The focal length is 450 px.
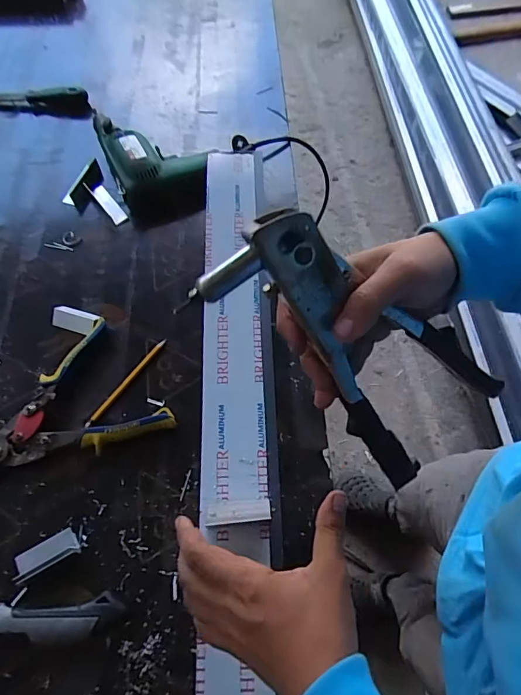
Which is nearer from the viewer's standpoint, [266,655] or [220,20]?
[266,655]

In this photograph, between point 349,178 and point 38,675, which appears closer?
point 38,675

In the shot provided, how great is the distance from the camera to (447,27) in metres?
2.150

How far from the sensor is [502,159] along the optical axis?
1.645 m

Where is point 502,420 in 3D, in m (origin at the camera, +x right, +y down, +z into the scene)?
(0.629, 0.189, 1.178)

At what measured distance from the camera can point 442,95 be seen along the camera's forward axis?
5.826ft

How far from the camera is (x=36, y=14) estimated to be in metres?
1.007

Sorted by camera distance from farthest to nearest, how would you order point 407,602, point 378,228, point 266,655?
point 378,228, point 407,602, point 266,655

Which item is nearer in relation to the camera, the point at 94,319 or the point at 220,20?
the point at 94,319

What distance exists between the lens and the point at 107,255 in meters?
0.648

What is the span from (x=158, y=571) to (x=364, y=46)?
2.397 metres

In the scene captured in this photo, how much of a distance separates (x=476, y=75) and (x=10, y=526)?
7.640 feet

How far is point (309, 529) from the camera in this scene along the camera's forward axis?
0.473m

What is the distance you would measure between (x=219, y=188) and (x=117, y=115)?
34.4cm

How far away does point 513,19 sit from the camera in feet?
7.239

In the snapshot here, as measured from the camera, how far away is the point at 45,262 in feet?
2.107

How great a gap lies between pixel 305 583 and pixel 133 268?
1.565 ft

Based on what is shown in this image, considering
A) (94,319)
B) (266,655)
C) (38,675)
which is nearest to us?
(266,655)

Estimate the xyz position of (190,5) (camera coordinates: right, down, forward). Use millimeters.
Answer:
(-149, -726, 963)

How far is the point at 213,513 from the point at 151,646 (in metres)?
0.144

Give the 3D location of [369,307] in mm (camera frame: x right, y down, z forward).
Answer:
(67, -25, 280)

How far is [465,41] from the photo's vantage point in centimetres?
211.7

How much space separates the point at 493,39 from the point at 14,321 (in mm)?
2522
